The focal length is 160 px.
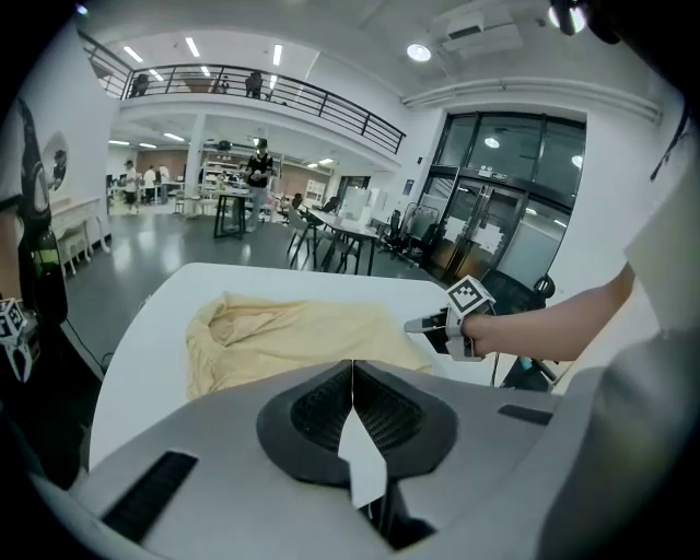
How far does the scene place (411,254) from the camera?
4355 millimetres

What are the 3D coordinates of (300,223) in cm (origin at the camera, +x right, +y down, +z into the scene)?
(-64.1, -69.4, 197.1)

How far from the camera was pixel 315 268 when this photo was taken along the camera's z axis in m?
2.362

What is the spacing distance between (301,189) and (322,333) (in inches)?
278.94

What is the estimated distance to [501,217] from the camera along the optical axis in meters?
2.561

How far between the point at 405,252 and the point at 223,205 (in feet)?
14.286

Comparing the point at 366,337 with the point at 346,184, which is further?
the point at 346,184

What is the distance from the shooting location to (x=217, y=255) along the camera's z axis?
1.854m

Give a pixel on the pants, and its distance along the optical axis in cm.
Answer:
(294, 335), 32.0 cm

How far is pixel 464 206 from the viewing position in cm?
324.1

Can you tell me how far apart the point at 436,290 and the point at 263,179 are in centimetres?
337.7

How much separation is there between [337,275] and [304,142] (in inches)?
212.68

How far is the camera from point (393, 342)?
14.88 inches

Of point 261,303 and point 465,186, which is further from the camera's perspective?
point 465,186

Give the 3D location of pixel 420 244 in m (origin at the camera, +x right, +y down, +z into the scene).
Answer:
(1.903, -0.947, 4.309)

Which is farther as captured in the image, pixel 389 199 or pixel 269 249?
pixel 389 199

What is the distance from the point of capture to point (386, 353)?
1.133 ft

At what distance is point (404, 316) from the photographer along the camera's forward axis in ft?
1.678
